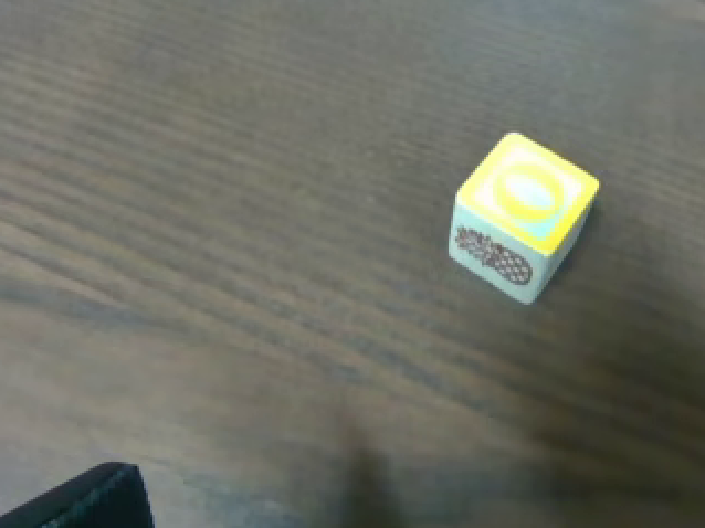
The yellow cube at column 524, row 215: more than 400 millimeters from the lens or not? no
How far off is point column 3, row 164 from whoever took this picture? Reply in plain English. Along the camera's viewing axis, point column 3, row 164 is 235 millimeters out.
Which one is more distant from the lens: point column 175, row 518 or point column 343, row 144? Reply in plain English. Of point column 175, row 518 and point column 343, row 144, the more distant from the viewpoint is point column 343, row 144.
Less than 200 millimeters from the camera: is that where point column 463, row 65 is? no
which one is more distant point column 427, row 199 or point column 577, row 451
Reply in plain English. Of point column 427, row 199 and point column 577, row 451, the more remote from the camera is point column 427, row 199.
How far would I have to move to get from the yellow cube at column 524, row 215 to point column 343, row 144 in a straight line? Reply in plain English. distance from the yellow cube at column 524, row 215 to point column 343, row 144 is roughly 75 millimeters
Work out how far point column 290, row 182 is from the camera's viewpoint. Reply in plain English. From the lens, point column 290, row 182 is about 228 millimeters away.
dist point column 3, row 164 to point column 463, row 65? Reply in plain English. The direct distance between point column 3, row 164 and point column 463, row 65 works out to 149 millimeters.
